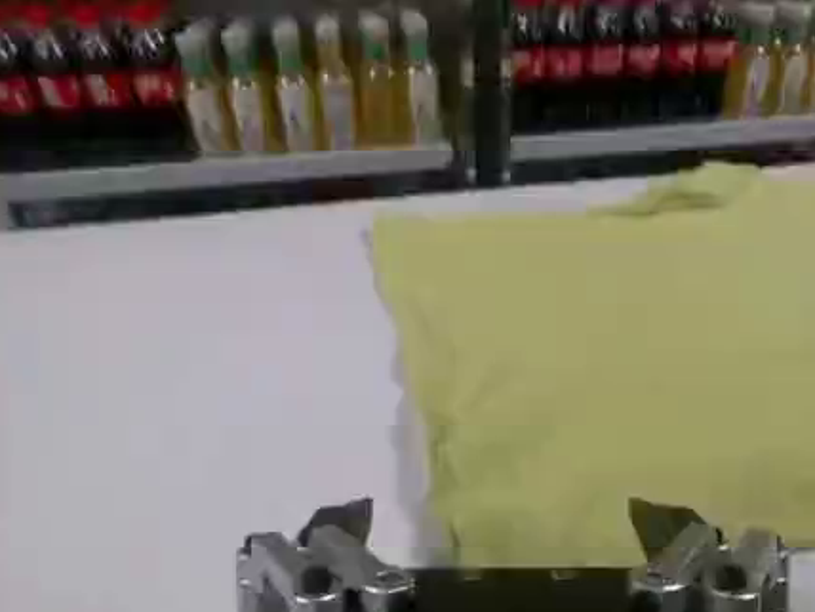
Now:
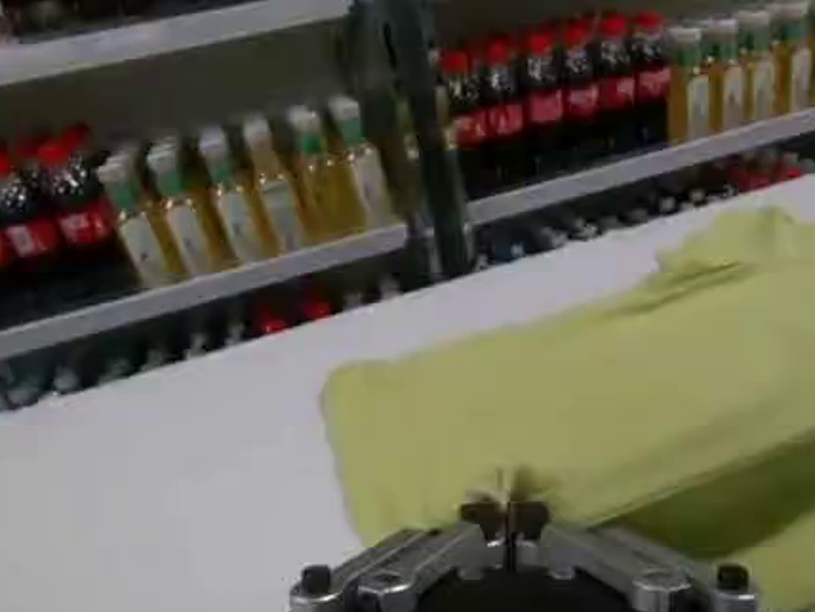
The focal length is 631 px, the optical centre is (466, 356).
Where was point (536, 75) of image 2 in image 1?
[602, 24]
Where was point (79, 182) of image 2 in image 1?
[157, 45]
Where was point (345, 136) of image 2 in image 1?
[409, 50]
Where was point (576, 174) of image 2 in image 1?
[621, 130]
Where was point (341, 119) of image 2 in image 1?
[408, 32]
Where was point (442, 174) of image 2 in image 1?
[493, 106]
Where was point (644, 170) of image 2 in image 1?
[688, 140]
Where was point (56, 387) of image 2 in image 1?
hidden
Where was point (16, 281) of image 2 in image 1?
[87, 127]
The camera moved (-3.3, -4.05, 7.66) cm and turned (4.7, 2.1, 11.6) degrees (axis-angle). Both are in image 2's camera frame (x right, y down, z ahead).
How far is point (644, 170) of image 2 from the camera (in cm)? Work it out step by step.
Same point in image 1: (688, 140)
Lens distortion: small
With the camera's turn undone = (688, 140) rotated by (-4.7, -2.1, -11.6) degrees = (616, 162)
Shift in x = 616 − 644 = -28 px
Pixels from centre = 616 − 466 = 150 px
Depth = (focal length × move right − pixels from centre × move ahead) / shift = (631 × (-3.3) − 150 × 7.66) / (-28) = (-2082.3 − 1149) / (-28) = -3231.3 / (-28) = 115.4 cm
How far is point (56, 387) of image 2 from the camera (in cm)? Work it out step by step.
Same point in image 1: hidden, so can't triangulate
Depth ≈ 104.2 cm
